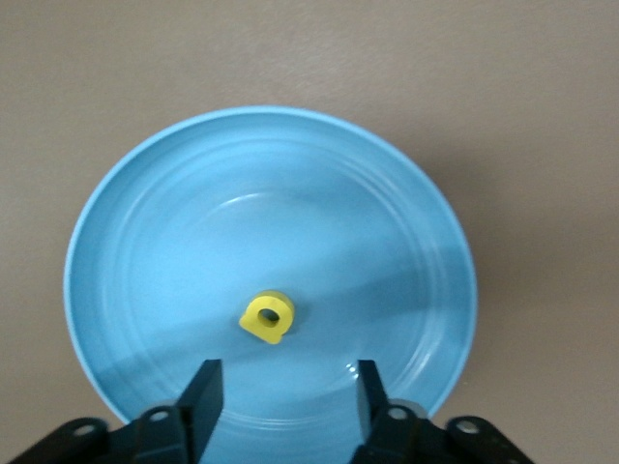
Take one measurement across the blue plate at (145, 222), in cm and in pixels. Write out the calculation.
True size ≈ 19.1 cm
Opposite edges: (64, 285), (476, 285)
Size in pixels = 476 - 64 = 412 px
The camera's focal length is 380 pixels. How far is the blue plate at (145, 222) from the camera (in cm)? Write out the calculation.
Distance = focal length * true size / size in pixels = 380 * 19.1 / 412 = 17.6 cm
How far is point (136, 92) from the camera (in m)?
0.18
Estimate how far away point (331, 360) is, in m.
0.20
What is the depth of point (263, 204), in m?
0.18
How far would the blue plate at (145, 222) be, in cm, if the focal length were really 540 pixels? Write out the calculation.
Distance = focal length * true size / size in pixels = 540 * 19.1 / 412 = 25.0 cm
